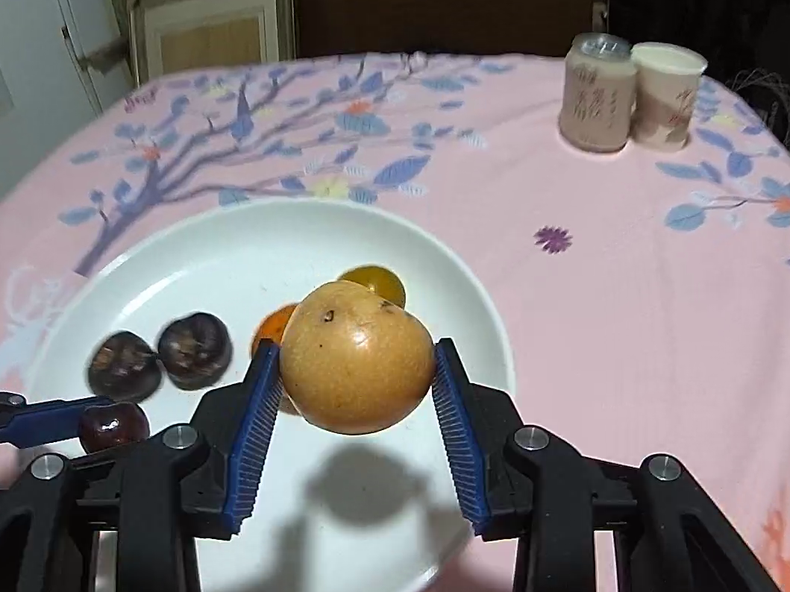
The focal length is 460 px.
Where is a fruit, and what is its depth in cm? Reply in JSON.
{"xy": [356, 361], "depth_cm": 10.3}
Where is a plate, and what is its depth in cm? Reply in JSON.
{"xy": [353, 526], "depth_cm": 16.5}
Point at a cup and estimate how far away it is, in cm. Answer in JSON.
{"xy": [668, 71], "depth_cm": 29.9}
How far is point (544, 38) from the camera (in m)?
1.075
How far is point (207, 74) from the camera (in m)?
0.628
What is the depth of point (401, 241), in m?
0.259
